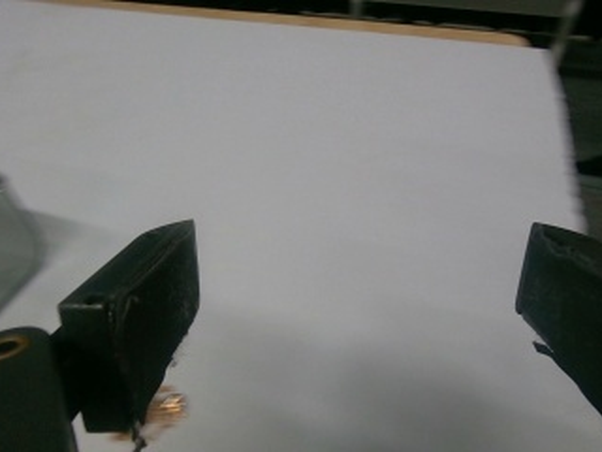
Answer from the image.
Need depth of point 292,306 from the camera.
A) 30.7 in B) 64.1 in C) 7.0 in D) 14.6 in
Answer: C
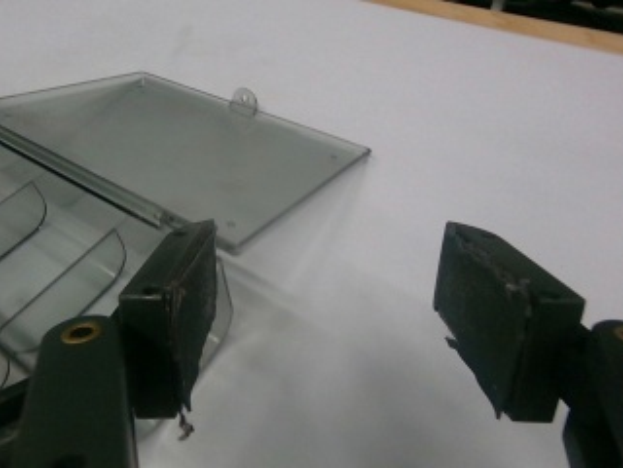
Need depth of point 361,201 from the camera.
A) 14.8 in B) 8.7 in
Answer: B
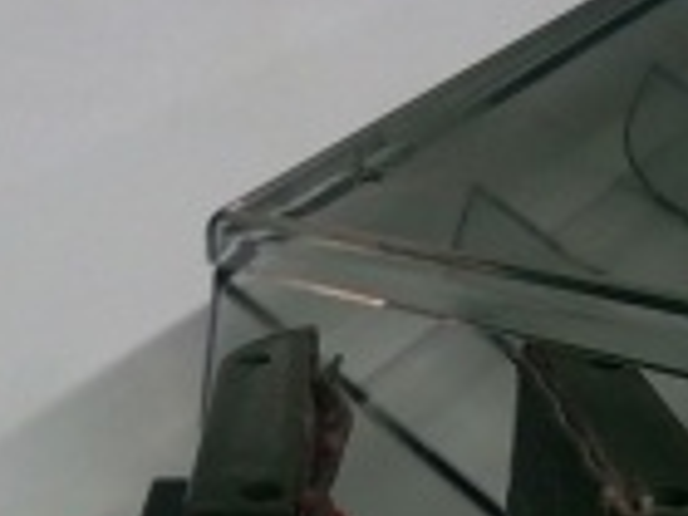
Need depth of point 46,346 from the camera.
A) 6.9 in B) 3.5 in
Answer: A
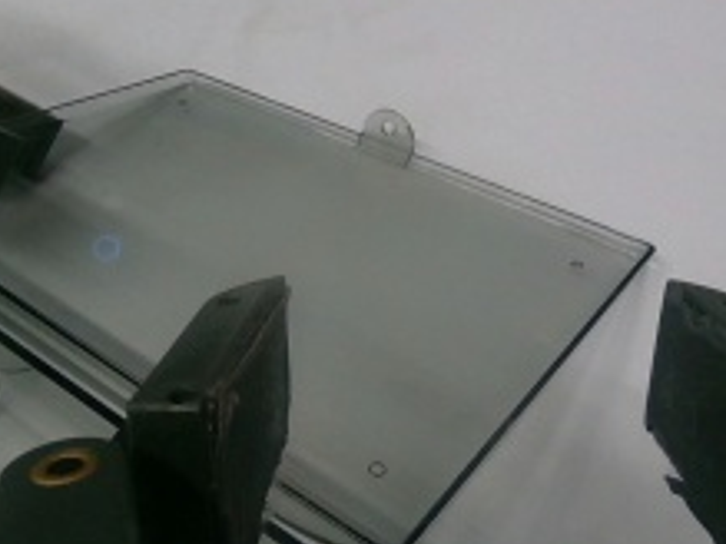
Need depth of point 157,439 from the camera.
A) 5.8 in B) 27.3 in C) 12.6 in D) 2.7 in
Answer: D
